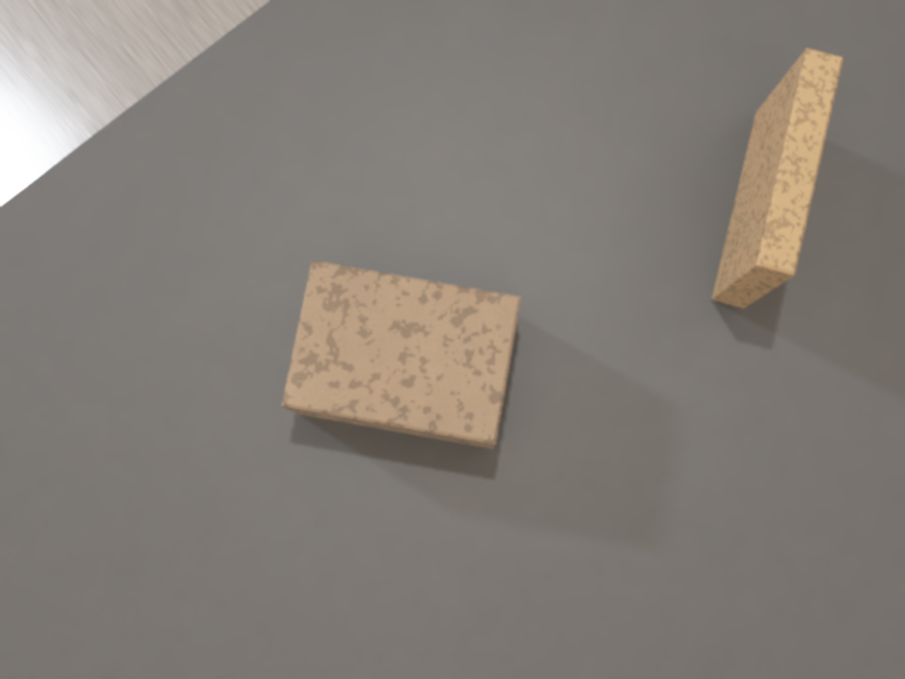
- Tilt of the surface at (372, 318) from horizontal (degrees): 0°
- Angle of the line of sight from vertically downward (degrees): 9°
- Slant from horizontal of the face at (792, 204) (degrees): 0°
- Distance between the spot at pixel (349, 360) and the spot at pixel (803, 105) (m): 0.14 m
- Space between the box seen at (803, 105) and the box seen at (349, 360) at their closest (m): 0.06 m
